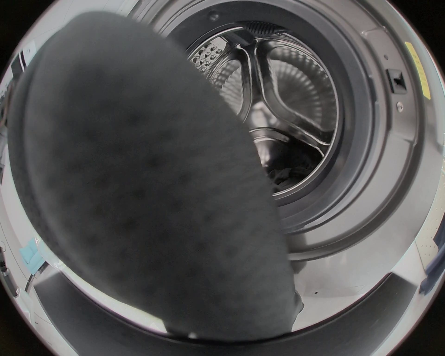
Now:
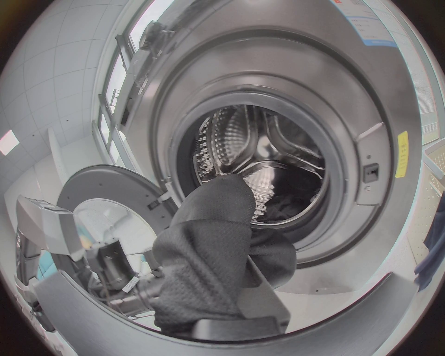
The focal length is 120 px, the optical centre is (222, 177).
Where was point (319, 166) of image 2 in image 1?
[322, 140]
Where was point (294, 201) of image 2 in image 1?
[292, 176]
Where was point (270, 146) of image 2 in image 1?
[267, 112]
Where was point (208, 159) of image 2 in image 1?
hidden
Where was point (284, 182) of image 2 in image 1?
[281, 159]
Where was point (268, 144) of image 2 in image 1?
[264, 109]
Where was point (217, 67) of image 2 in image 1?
out of view
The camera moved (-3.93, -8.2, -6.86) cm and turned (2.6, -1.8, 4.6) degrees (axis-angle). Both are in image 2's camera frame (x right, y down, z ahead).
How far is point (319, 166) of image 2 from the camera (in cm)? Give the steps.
In image 1: (322, 140)
Lens distortion: too large to triangulate
Depth by eye ≈ 34.9 cm
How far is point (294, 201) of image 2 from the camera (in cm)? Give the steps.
In image 1: (292, 176)
Lens distortion: too large to triangulate
Depth by eye ≈ 33.4 cm
